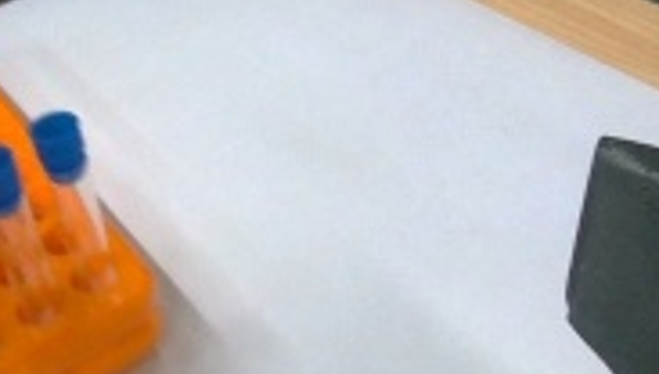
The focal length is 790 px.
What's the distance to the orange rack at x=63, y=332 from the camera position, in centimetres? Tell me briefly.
That's 25.7 cm.
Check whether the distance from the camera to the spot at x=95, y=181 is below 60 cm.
Yes.
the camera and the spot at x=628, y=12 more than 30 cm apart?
Yes.
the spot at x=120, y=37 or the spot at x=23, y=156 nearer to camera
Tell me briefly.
Should be the spot at x=23, y=156.
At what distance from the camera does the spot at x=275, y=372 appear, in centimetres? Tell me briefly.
Approximately 30.6 cm.
